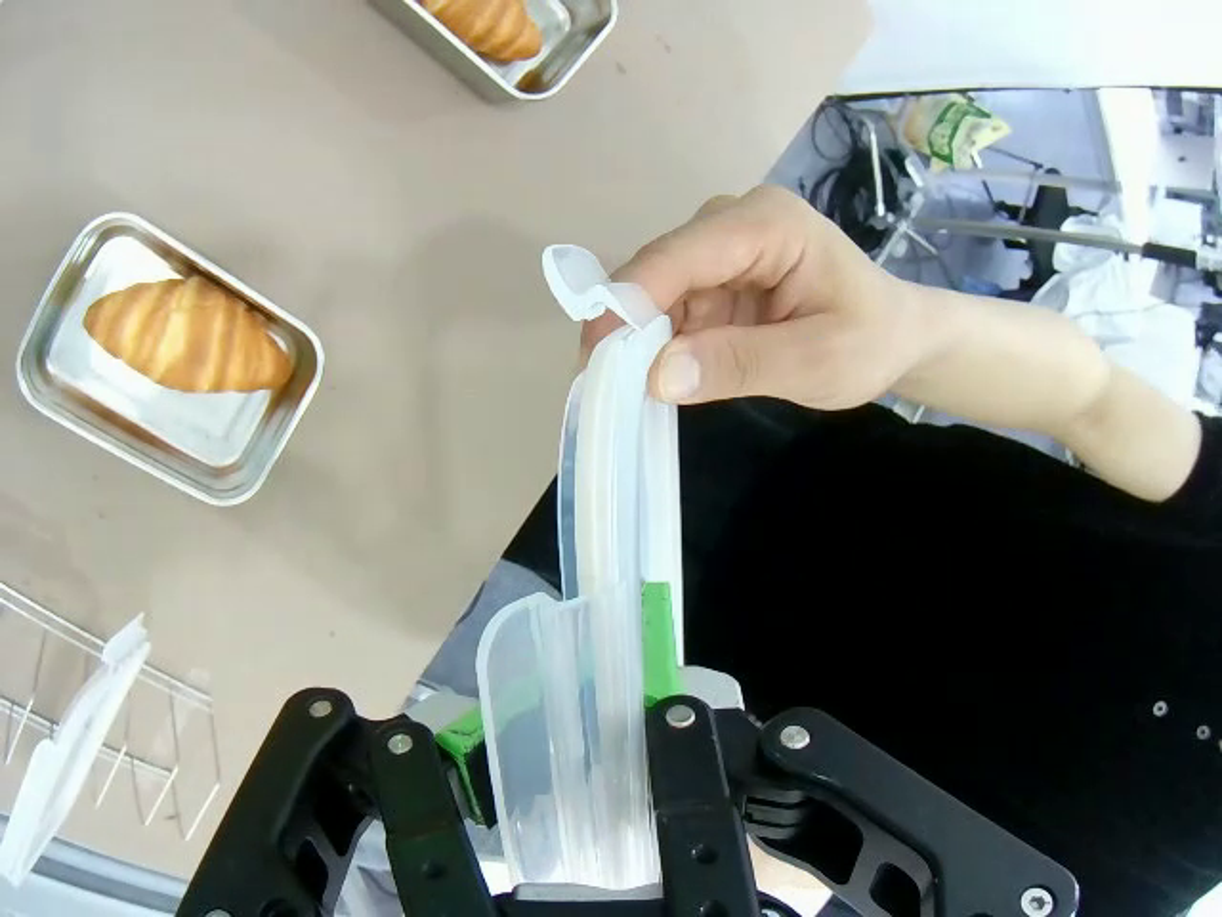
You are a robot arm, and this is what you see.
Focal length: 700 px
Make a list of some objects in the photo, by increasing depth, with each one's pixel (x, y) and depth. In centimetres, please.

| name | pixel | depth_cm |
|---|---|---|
| croissant | [189, 335] | 35.9 |
| metal tray | [218, 449] | 43.2 |
| metal wire rack | [165, 732] | 45.1 |
| metal tray | [571, 29] | 47.0 |

